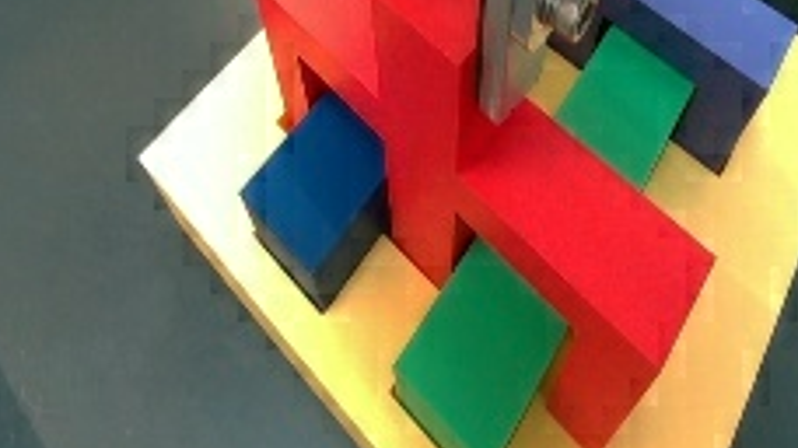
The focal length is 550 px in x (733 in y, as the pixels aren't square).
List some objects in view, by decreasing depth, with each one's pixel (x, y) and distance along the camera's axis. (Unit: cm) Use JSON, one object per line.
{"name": "green block", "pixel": [624, 103], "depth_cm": 20.7}
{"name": "blue block", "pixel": [320, 201], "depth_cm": 19.1}

